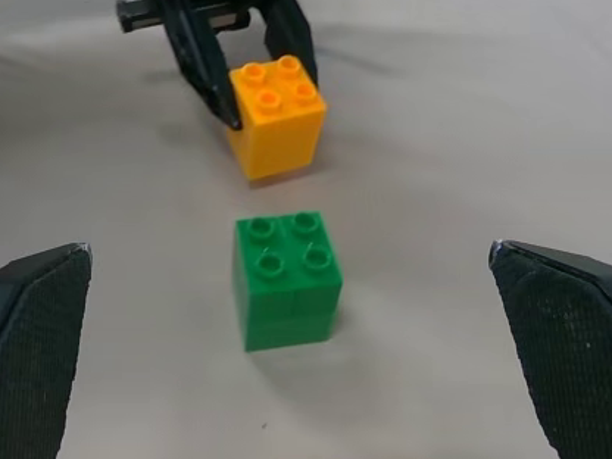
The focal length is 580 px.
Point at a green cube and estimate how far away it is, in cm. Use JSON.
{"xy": [289, 278], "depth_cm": 19.2}
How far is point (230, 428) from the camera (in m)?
0.192
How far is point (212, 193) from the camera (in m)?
0.265
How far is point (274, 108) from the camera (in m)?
0.240
